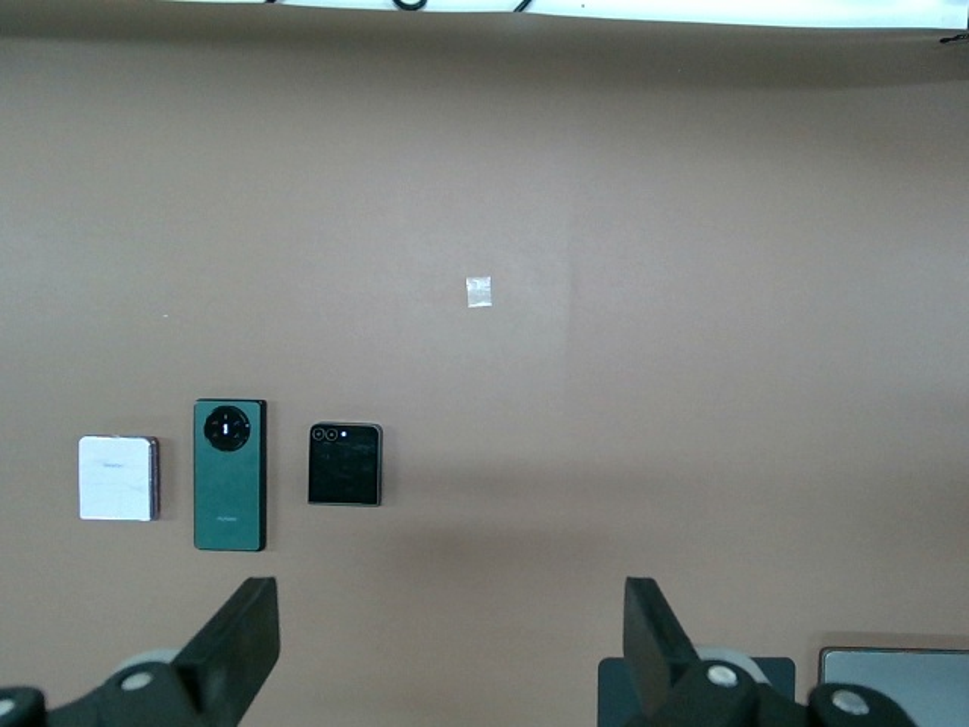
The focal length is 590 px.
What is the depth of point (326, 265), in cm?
60.0
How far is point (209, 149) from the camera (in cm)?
59.6
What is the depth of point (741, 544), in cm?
60.9
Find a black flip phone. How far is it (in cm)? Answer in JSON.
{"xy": [344, 450], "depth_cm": 60.3}
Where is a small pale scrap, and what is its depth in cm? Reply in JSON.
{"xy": [479, 287], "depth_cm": 60.0}
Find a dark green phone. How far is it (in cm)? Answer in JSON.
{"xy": [230, 424], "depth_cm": 59.8}
